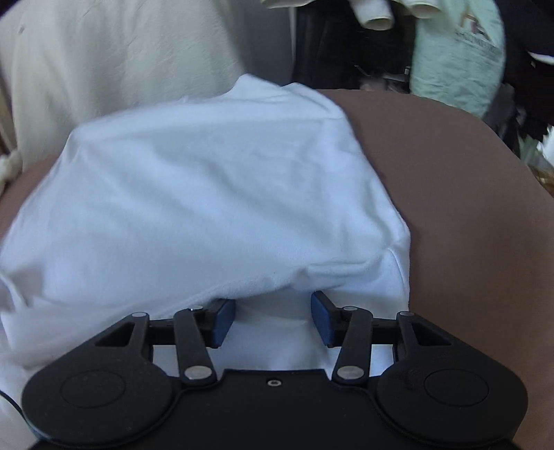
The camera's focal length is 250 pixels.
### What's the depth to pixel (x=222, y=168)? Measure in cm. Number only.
24.3

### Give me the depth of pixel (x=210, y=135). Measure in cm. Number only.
28.5

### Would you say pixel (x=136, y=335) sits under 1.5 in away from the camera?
No

